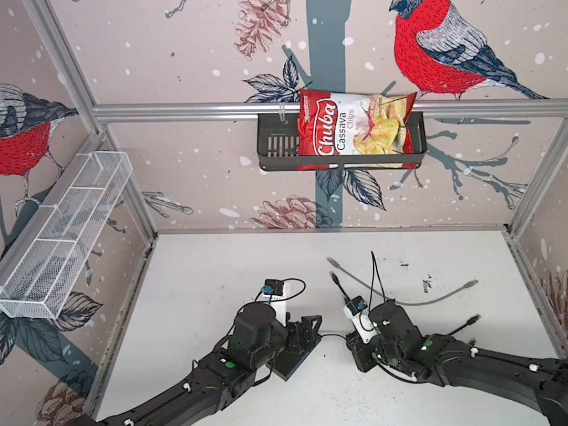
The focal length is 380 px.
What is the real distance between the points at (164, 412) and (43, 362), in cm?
47.6
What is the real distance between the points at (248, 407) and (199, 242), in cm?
58.2
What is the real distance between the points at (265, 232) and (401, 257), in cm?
46.0
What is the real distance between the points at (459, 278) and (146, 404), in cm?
90.3
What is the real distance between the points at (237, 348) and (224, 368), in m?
0.044
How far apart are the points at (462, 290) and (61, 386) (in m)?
1.031
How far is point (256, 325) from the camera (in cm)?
63.1
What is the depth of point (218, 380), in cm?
58.8
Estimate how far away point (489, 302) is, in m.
1.068
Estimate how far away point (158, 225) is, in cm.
127.5
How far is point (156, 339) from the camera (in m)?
0.996
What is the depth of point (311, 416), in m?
0.860
